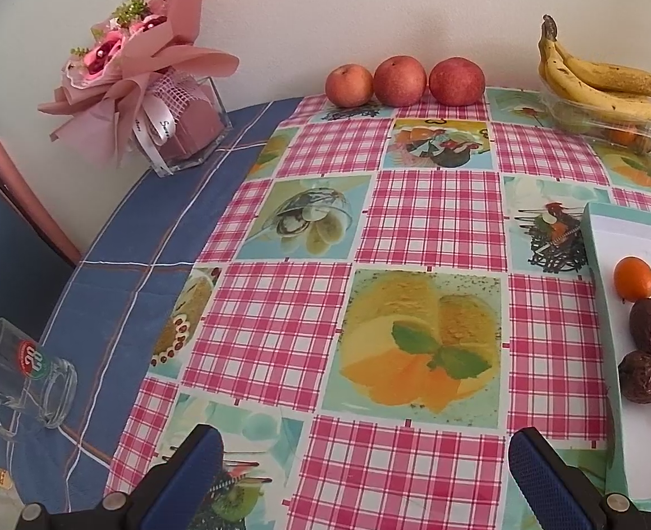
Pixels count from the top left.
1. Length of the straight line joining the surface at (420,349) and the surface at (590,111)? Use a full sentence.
The real-world distance between the surface at (420,349) and the surface at (590,111) is approximately 34.4 centimetres.
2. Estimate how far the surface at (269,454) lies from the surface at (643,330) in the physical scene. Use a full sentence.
The distance separating the surface at (643,330) and the surface at (269,454) is roughly 26.8 centimetres.
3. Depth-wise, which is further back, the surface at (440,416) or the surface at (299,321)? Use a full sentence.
Of the surface at (440,416) and the surface at (299,321), the one with the larger depth is the surface at (299,321).
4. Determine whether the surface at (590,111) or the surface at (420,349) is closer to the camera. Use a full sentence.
Looking at the surface at (590,111) and the surface at (420,349), what sits nearer the lens is the surface at (420,349).
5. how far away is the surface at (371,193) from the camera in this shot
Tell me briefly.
The surface at (371,193) is at a depth of 33.5 centimetres.
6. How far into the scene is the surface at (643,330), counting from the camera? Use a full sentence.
The range from the camera to the surface at (643,330) is 15.2 centimetres.
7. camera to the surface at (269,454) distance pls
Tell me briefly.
The scene depth at the surface at (269,454) is 19.9 centimetres.
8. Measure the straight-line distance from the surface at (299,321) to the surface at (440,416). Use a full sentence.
Measured in 3D, the distance from the surface at (299,321) to the surface at (440,416) is 12.7 centimetres.
